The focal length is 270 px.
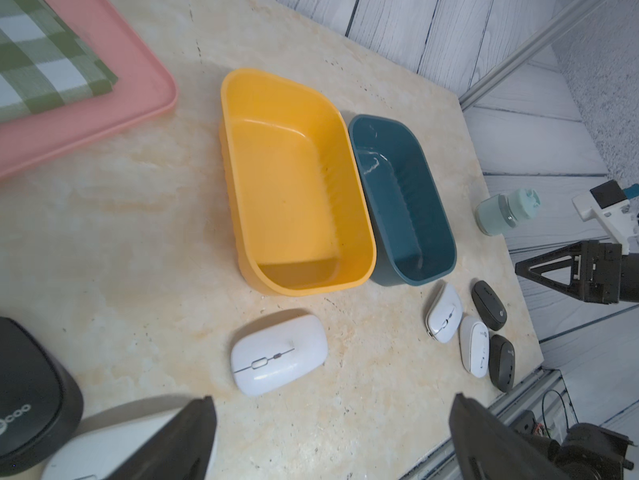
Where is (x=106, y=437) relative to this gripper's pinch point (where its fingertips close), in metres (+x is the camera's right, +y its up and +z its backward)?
(-0.163, -0.085, -0.106)

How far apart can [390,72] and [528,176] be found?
43.1 cm

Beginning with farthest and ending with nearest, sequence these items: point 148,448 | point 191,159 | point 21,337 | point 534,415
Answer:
point 534,415 > point 191,159 > point 21,337 > point 148,448

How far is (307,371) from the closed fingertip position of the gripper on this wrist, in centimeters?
20.7

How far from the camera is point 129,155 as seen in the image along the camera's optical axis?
10.70 inches

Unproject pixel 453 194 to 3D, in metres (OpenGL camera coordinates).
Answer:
(0.305, 0.095, -0.609)

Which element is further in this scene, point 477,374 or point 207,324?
point 477,374

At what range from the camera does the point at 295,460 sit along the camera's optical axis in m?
0.266

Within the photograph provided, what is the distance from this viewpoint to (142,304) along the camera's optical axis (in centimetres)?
23.9

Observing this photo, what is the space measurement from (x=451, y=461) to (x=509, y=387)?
19.6 centimetres

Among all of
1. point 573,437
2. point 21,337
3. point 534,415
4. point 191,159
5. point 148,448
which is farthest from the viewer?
point 534,415

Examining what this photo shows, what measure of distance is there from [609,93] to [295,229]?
0.746 metres

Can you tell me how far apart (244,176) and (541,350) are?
31.80 inches

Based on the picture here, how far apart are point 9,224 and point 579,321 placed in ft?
3.127

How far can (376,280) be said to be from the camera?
1.245ft

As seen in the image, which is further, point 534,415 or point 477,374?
point 534,415

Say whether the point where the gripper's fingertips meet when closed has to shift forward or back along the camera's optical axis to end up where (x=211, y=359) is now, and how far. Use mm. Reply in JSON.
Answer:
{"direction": "forward", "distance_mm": 161}

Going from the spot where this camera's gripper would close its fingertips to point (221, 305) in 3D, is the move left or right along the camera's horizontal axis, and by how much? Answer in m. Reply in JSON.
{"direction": "left", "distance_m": 0.102}

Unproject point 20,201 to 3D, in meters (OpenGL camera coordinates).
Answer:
(-0.237, 0.028, -0.219)

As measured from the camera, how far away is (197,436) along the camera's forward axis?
79mm

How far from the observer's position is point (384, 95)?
0.572 metres

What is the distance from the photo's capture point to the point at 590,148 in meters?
0.600

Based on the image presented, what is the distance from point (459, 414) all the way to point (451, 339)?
1.416ft

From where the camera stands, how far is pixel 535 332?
2.067 feet

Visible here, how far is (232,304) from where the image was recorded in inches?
11.05

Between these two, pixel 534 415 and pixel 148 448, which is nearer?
pixel 148 448

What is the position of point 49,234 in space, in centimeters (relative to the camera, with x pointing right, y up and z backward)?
(-21.8, 0.4, -22.1)
